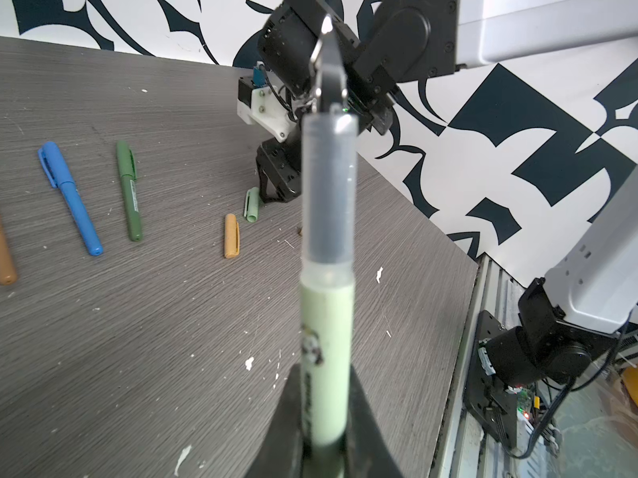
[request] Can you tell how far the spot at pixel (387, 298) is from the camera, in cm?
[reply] 39.3
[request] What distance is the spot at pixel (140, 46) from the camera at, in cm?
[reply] 49.5
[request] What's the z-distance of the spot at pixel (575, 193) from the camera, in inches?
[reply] 20.4
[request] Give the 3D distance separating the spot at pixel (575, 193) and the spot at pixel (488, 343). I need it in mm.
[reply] 358
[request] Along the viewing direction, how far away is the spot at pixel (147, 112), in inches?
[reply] 15.3
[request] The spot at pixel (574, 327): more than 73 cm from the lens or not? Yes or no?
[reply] No
